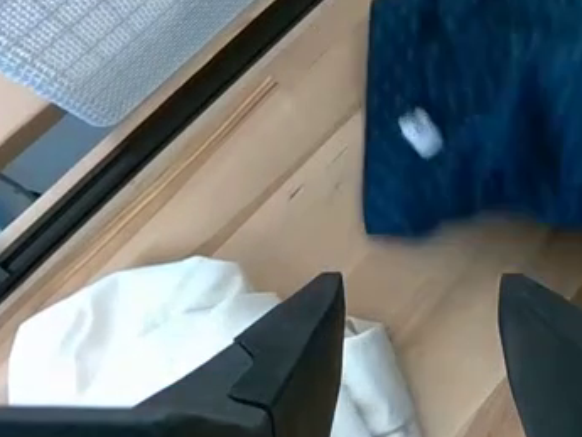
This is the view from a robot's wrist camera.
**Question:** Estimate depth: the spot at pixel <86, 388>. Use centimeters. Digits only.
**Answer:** 38.2

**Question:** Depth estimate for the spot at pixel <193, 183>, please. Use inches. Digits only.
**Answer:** 17.9

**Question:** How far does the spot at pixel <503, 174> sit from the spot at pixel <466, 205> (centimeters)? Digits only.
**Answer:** 3.6

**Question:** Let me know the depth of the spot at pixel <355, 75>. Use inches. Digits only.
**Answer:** 17.8

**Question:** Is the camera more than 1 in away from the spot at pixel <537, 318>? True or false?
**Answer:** True.

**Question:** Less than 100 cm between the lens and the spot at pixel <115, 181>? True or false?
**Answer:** True.

